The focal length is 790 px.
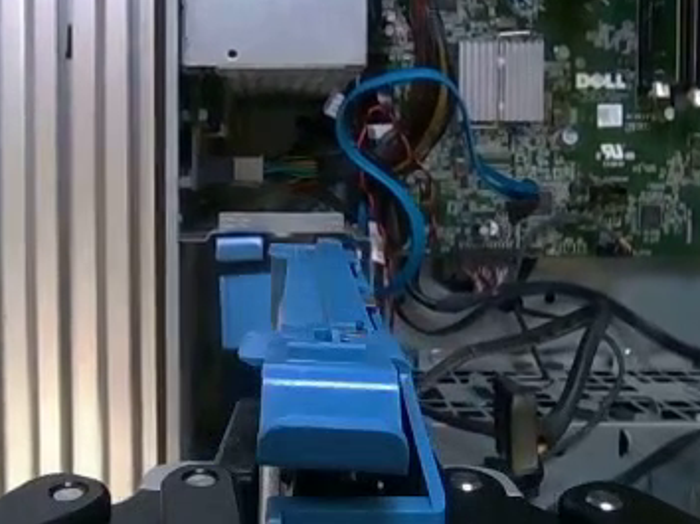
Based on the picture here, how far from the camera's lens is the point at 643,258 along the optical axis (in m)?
0.450

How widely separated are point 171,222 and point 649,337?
0.955 ft

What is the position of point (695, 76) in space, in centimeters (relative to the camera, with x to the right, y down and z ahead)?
(17.4, -9.5, 41.2)

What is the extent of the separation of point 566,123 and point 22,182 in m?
0.292

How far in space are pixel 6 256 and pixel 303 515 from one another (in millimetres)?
352

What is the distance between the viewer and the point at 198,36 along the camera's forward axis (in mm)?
253

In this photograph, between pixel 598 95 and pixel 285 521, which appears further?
pixel 598 95

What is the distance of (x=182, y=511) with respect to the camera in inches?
4.26

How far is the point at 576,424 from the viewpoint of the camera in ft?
1.182

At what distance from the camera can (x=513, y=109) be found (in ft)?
1.347

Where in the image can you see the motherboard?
[572, 2]

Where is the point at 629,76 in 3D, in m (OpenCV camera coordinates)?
(0.146, -0.098, 0.422)

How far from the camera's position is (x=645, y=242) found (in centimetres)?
43.7

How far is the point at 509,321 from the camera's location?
439 millimetres

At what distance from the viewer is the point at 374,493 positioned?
121 millimetres

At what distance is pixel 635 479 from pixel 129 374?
25.3 cm

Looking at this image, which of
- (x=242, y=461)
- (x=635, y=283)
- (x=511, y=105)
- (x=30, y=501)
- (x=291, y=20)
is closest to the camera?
(x=30, y=501)
